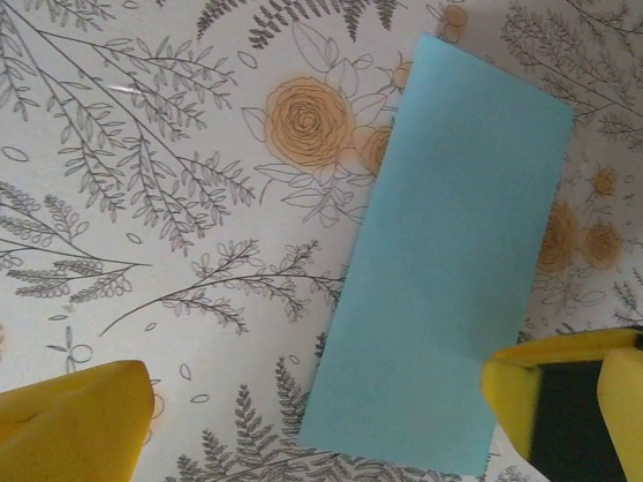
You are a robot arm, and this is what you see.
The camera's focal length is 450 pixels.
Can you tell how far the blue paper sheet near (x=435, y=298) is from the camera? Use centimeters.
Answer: I'd say 21.1 cm.
